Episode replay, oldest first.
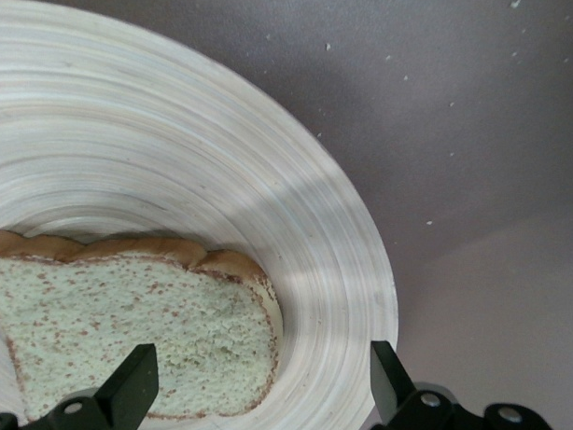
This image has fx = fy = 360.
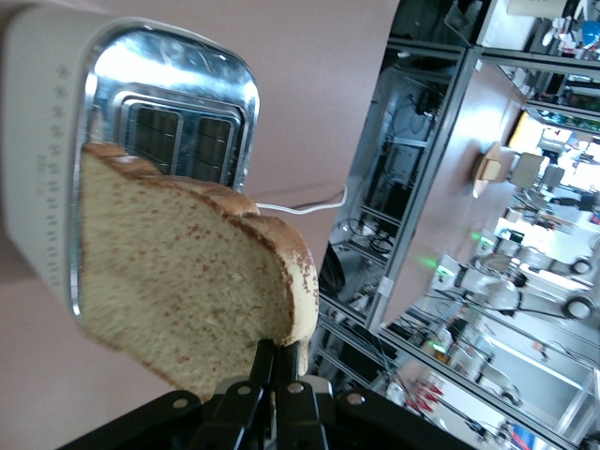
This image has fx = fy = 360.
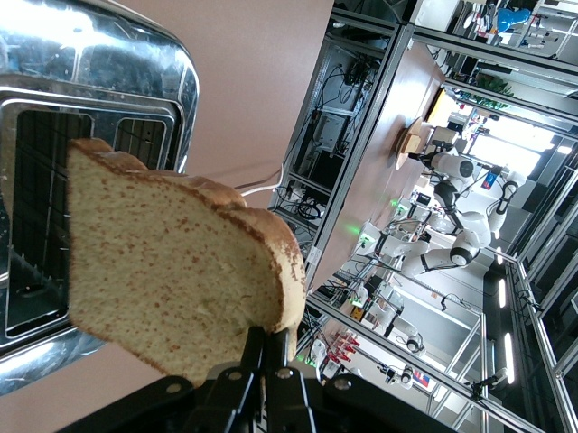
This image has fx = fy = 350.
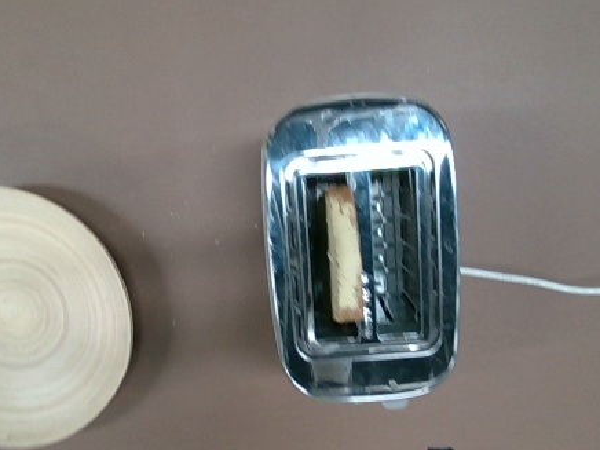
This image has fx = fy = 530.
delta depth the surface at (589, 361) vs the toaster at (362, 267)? 18.1 centimetres.
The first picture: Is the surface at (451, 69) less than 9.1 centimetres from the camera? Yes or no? No.
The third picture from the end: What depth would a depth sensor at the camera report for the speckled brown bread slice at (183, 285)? 16.8 centimetres.
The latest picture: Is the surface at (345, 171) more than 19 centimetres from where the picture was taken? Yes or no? Yes.
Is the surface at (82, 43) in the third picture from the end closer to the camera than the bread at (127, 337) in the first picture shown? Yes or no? No.
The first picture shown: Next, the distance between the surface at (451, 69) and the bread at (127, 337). 20.8 centimetres.
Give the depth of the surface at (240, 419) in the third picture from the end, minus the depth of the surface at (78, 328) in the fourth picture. -51.3 centimetres.
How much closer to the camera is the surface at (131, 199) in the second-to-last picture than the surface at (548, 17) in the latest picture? 41.4 centimetres.
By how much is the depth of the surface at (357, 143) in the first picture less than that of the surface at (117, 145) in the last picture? 42.9 centimetres.
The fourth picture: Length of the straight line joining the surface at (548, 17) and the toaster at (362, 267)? 36.4 centimetres.
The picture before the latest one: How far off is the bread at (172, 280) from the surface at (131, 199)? 4.3 centimetres.
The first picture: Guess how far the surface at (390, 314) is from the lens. 17.4 centimetres.
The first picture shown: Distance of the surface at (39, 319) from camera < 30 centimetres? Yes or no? Yes.
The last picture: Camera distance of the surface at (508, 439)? 62.5 centimetres.
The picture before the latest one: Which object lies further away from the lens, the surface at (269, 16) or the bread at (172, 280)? The surface at (269, 16).
